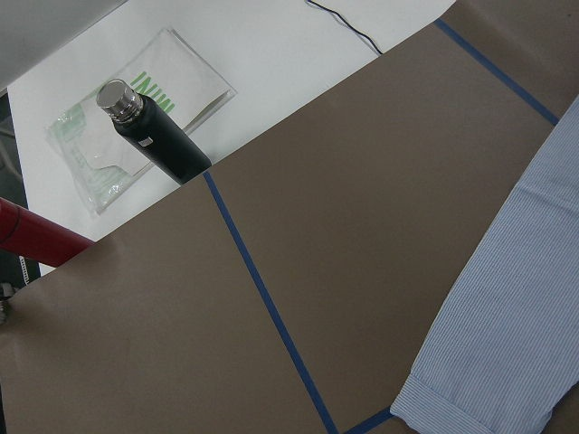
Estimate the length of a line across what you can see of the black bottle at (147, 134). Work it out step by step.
True span ≈ 6.9 cm
Edge pixels: (136, 146), (168, 114)
Span in pixels = sqrt((168 - 136)^2 + (146 - 114)^2) = 45 px
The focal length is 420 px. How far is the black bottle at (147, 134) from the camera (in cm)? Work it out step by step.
Depth = focal length * true span / span in pixels = 420 * 6.9 / 45 = 64.4 cm
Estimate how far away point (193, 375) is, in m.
0.51
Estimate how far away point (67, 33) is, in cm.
107.5
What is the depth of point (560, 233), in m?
0.44
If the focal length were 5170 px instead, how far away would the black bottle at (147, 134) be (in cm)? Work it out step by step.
Depth = focal length * true span / span in pixels = 5170 * 6.9 / 45 = 792.7 cm
